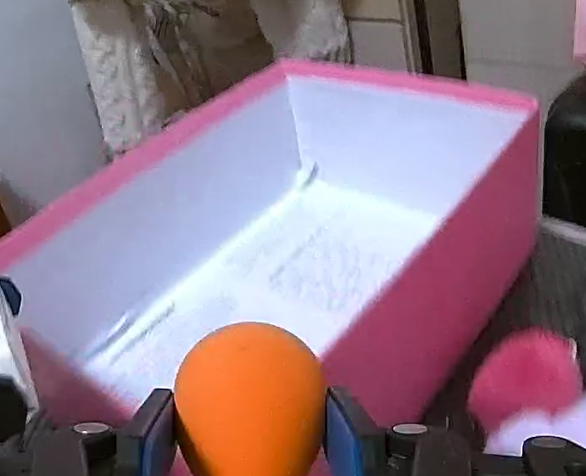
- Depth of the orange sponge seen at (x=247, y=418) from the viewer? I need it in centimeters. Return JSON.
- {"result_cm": 12.9}
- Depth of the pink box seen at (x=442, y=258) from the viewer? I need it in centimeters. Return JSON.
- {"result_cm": 29.1}
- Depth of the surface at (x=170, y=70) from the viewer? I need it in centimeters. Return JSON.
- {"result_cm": 158.6}
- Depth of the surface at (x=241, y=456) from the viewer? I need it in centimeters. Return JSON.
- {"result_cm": 12.6}
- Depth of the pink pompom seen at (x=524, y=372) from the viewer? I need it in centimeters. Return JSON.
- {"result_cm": 28.4}
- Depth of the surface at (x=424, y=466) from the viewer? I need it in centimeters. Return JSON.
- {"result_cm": 8.8}
